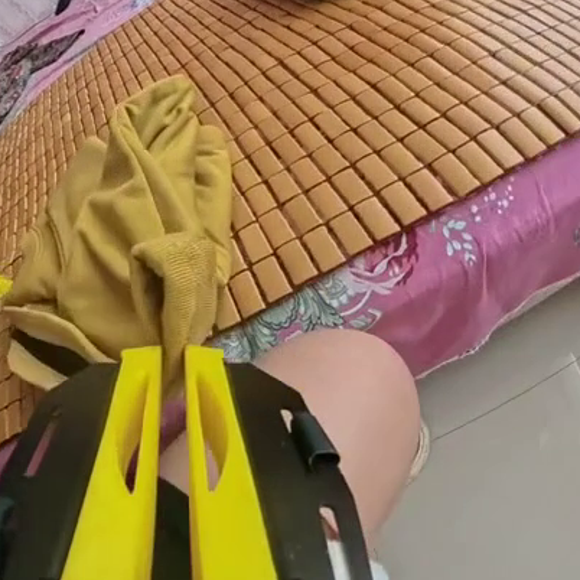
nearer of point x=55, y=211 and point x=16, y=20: point x=55, y=211
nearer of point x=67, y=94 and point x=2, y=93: point x=67, y=94
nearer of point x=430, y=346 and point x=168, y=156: point x=168, y=156
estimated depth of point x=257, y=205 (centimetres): 32.8
